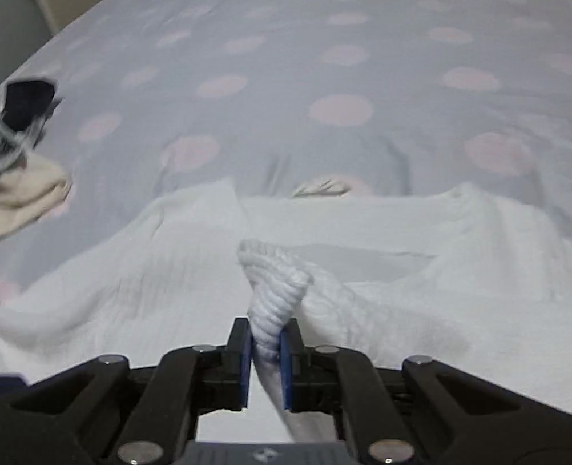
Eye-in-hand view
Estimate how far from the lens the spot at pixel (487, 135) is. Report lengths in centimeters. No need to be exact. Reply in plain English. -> 40 cm or so.
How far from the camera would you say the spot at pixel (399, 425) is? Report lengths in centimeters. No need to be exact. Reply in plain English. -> Estimated at 7 cm.
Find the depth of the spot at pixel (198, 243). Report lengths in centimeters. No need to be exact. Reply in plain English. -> 34 cm or so.
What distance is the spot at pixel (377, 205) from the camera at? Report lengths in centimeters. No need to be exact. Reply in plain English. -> About 36 cm.
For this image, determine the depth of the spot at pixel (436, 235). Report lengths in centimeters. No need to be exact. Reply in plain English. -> 33 cm from the camera.
